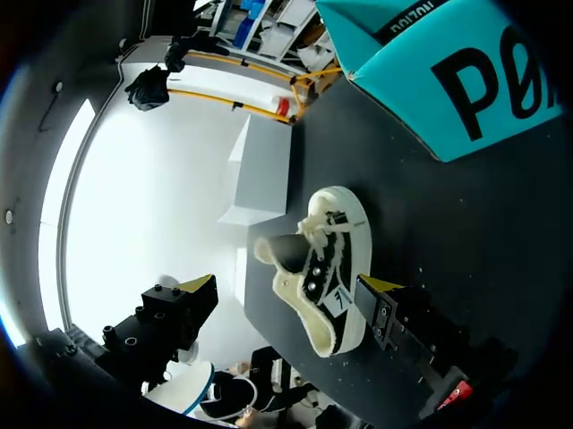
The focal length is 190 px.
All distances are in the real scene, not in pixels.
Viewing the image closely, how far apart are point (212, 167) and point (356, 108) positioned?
1509mm

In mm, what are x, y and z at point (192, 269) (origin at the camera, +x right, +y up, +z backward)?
(-799, -478, -1392)

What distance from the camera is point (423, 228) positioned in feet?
0.563

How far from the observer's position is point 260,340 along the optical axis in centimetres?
156.8

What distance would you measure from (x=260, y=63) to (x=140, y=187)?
1.841m

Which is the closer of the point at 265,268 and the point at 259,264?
the point at 265,268

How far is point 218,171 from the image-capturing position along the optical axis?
1.587 m

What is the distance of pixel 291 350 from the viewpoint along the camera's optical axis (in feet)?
1.197

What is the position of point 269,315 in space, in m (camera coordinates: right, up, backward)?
(-0.053, -0.306, -0.504)

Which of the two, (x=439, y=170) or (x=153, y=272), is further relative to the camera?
(x=153, y=272)

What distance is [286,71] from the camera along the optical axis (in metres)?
1.830

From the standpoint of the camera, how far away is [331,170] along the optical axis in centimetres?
35.1

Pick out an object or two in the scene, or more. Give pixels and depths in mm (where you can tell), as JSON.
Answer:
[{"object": "teal shoebox", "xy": [448, 80]}, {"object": "white box", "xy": [261, 171], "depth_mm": 497}, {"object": "white shoe", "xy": [330, 269], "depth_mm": 221}]

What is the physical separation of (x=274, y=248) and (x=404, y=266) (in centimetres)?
15.7

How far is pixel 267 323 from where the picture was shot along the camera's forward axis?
1.676 feet

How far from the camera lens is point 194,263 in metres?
1.409

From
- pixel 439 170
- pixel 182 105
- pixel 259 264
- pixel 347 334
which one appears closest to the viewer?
pixel 439 170

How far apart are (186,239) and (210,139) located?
921mm
